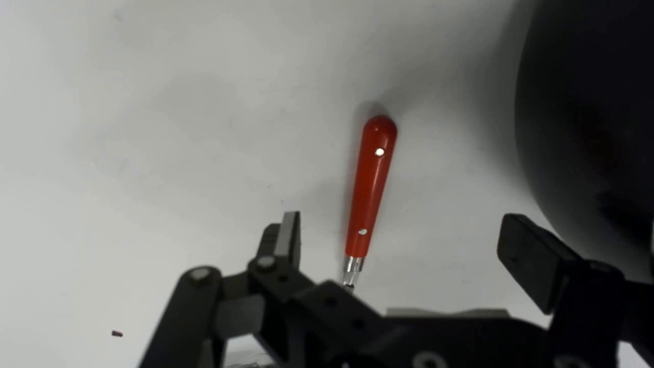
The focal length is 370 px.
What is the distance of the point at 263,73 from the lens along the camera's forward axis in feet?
0.588

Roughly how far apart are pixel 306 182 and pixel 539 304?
0.404 feet

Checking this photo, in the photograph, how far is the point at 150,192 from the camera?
0.667 feet

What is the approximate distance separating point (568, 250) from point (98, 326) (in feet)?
0.871

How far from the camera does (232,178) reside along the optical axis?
0.668ft

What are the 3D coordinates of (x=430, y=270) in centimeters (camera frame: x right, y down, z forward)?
(6.8, 5.6, 24.6)

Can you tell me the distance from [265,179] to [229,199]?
2.4 cm

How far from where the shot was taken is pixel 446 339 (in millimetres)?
89

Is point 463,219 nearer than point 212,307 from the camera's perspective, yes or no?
No

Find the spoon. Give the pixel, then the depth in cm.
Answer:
(370,191), 20.6 cm

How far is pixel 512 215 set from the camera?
15.3 cm

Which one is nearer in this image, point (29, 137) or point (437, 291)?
point (29, 137)

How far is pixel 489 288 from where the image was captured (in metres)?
0.257

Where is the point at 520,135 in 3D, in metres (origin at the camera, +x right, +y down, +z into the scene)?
(0.095, -0.024, 0.184)

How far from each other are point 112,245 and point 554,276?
0.717 ft

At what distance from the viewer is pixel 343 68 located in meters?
0.181

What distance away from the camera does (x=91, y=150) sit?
18.9 cm

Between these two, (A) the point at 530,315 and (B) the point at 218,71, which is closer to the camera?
(B) the point at 218,71
